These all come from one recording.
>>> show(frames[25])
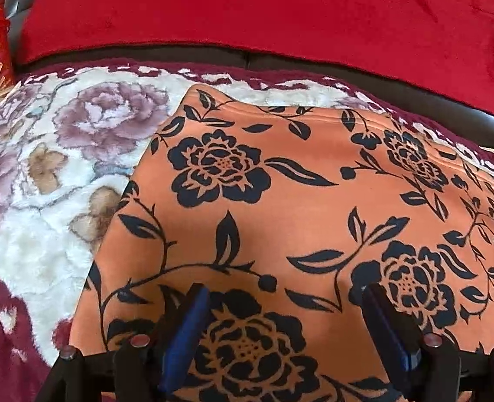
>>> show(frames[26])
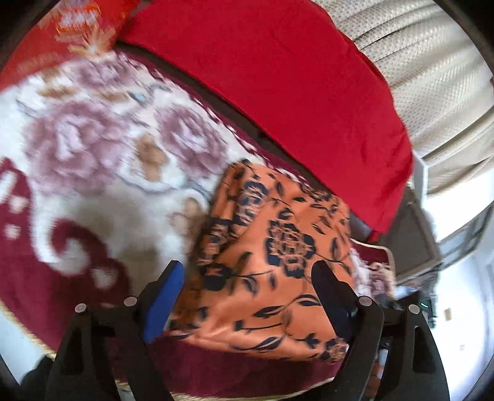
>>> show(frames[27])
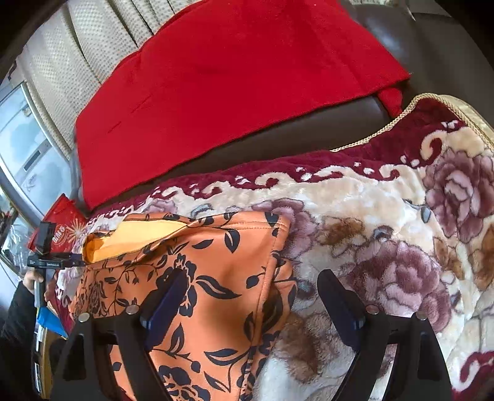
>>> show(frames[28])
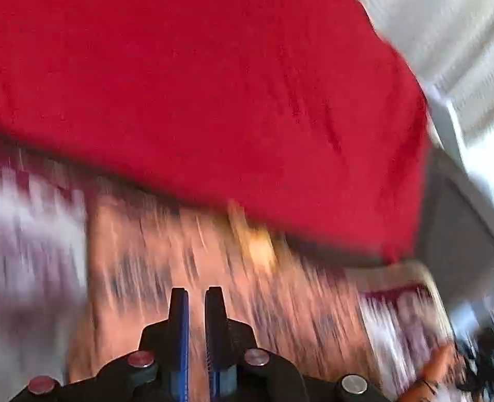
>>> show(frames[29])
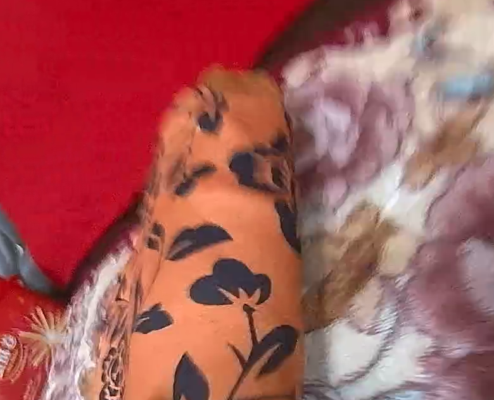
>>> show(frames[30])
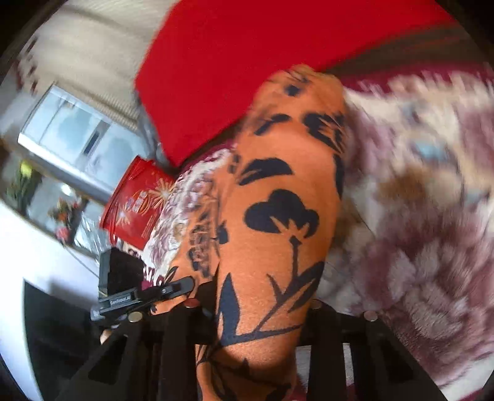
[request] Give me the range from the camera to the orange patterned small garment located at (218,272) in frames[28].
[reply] 372 mm
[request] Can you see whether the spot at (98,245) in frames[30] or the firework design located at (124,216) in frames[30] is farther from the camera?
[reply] the spot at (98,245) in frames[30]
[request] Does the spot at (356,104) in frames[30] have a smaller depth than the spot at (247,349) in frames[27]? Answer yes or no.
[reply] no
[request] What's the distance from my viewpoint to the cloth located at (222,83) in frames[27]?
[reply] 330 mm
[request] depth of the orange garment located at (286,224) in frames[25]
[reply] 158 mm
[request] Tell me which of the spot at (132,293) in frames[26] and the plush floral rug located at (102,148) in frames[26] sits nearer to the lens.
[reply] the spot at (132,293) in frames[26]
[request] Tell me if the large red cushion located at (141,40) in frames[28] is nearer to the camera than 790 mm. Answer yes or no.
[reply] yes
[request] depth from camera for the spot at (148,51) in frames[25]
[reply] 371 mm
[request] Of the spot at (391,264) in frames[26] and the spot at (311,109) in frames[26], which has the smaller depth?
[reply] the spot at (311,109) in frames[26]
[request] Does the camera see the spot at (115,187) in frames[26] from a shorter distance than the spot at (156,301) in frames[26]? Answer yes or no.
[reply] no
